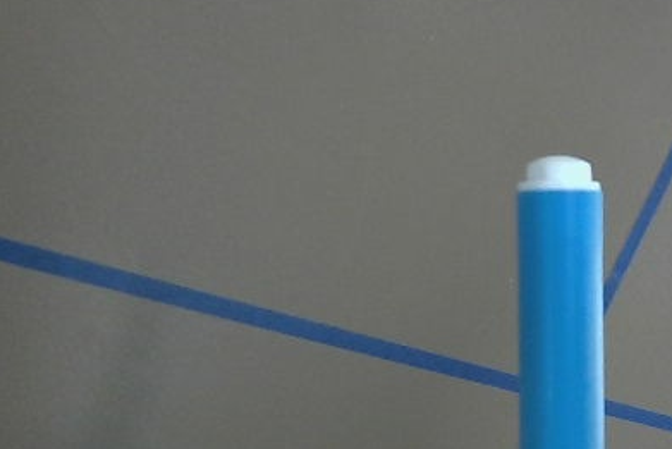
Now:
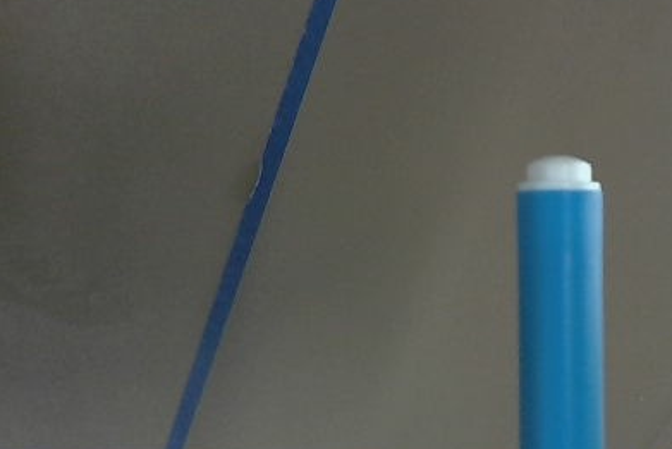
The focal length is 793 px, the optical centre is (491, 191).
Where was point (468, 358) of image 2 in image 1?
out of view
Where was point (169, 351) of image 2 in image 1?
out of view
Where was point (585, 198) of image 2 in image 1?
moved
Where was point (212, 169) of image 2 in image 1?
out of view
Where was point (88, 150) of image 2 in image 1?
out of view
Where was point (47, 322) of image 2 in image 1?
out of view
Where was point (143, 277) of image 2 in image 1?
out of view
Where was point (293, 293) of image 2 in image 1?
out of view
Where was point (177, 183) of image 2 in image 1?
out of view
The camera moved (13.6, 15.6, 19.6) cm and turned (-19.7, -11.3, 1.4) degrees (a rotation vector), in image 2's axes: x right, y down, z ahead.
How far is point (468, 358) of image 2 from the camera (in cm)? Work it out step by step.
Same point in image 1: out of view, so can't triangulate
Estimated depth ~ 48.7 cm
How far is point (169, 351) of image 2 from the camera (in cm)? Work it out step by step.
Same point in image 1: out of view, so can't triangulate
Estimated depth ~ 42.3 cm
